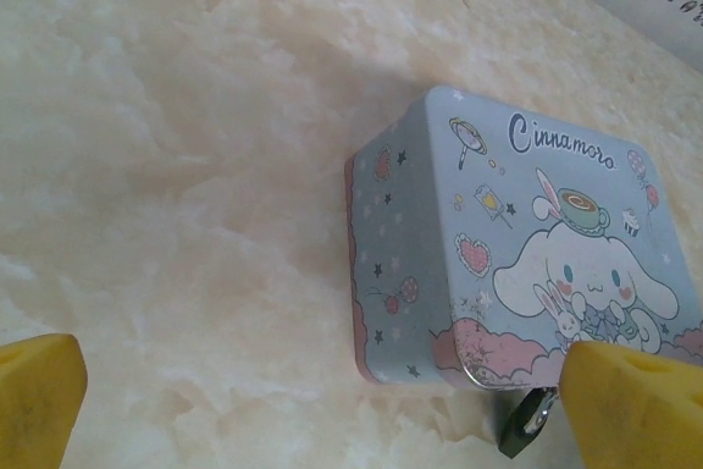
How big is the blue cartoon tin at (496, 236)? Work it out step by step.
Real size ≈ 18.5 cm
Edge pixels: (349, 245), (673, 227)
Apparent size = √((673 − 349)² + (245 − 227)²) = 324 px
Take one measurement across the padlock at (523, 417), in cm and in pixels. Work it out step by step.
Real size ≈ 1.7 cm
Edge pixels: (513, 410), (541, 429)
Apparent size = √((541 − 513)² + (429 − 410)²) = 34 px
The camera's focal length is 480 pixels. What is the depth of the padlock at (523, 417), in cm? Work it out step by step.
Distance = focal length × real size / apparent size = 480 × 1.7 / 34 = 24.0 cm
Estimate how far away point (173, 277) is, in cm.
20.8
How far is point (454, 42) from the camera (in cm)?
36.5
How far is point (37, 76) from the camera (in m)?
0.212
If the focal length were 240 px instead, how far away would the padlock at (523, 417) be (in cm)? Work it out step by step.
Distance = focal length × real size / apparent size = 240 × 1.7 / 34 = 12.0 cm
